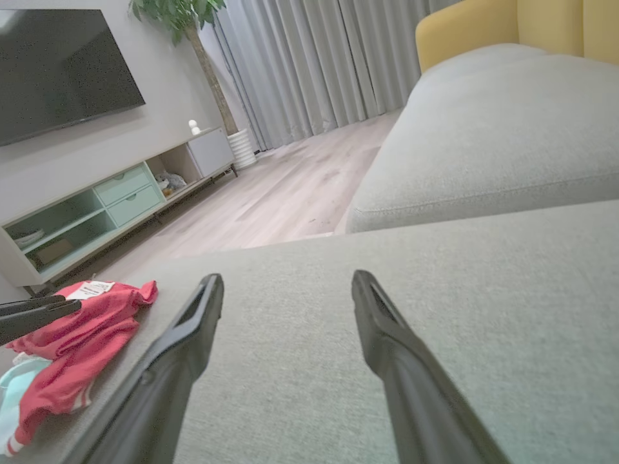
From the camera's point of view, which is nearer: the surface at <516, 295> or the surface at <419, 117>?
A. the surface at <516, 295>
B. the surface at <419, 117>
A.
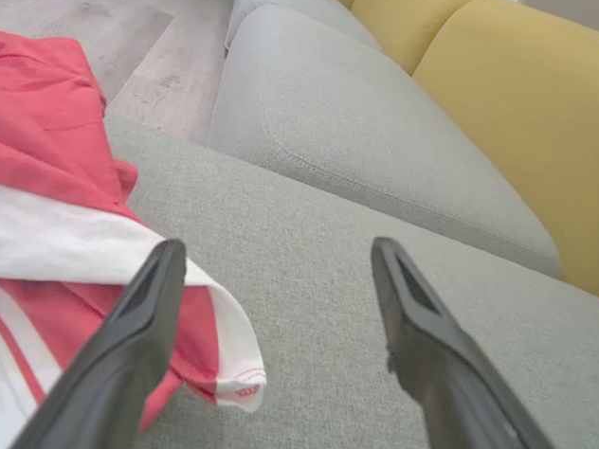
From the camera's point of view, which is nearer: the surface at <222, 292> or the surface at <82, 377>?
A. the surface at <222, 292>
B. the surface at <82, 377>
B.
